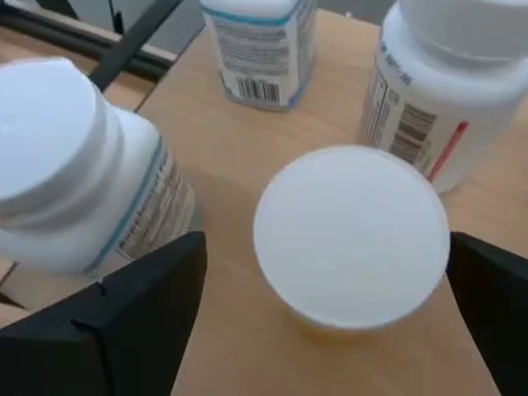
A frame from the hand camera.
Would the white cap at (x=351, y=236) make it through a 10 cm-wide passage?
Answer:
Yes
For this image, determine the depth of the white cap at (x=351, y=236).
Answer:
9.3 cm
